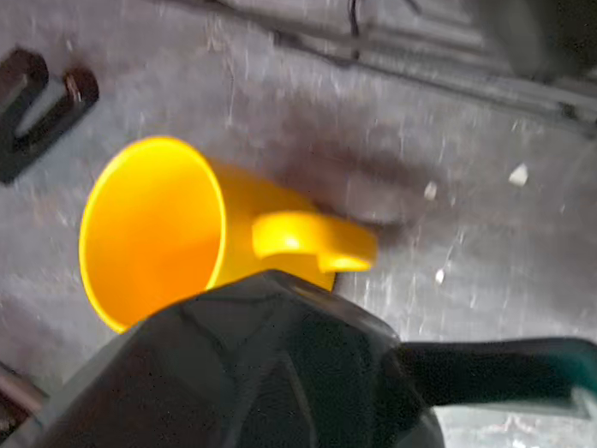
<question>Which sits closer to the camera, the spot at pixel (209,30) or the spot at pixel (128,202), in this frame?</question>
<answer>The spot at pixel (128,202)</answer>
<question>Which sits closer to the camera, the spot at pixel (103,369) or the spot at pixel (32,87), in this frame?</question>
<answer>The spot at pixel (103,369)</answer>
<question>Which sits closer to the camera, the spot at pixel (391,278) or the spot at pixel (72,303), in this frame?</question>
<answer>The spot at pixel (391,278)</answer>
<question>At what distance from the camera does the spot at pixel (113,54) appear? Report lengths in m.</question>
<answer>Approximately 0.461 m</answer>
